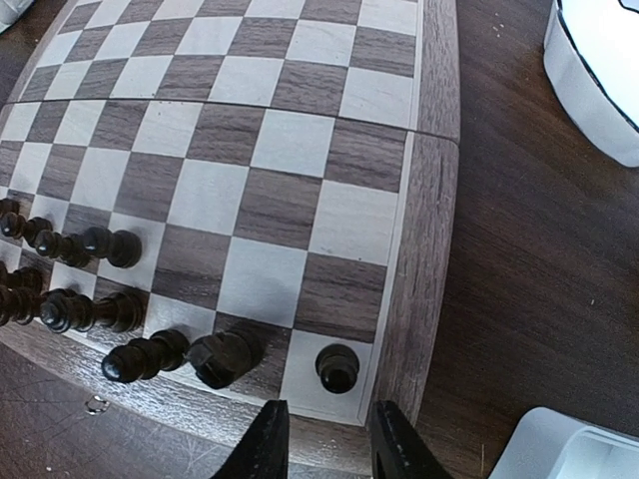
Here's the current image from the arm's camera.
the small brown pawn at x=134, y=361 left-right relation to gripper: Left.
